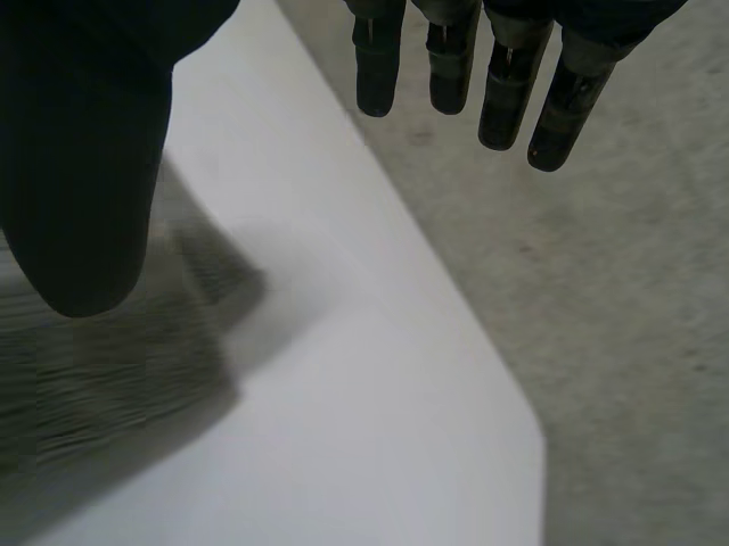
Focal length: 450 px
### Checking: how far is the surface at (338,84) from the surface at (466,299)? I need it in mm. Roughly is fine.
Somewhere around 351 millimeters.

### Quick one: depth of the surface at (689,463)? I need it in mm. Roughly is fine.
Somewhere near 572 millimeters.

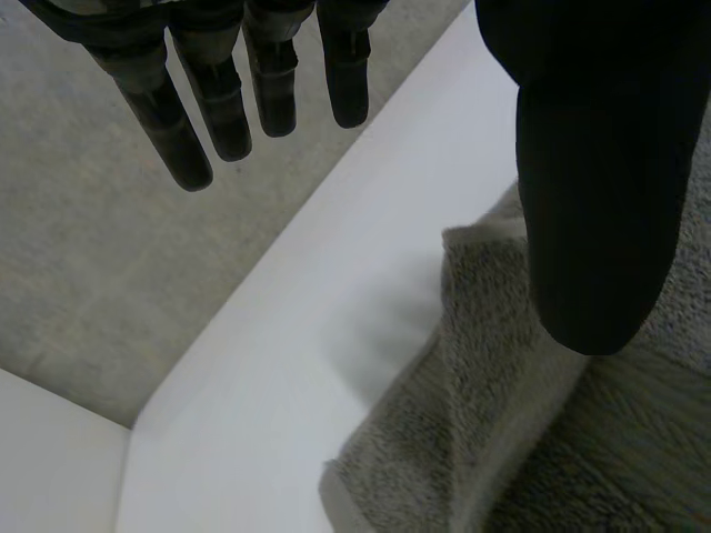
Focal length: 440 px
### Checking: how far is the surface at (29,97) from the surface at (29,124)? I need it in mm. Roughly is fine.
Somewhere around 29 millimeters.

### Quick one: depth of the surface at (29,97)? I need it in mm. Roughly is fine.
Somewhere near 470 millimeters.

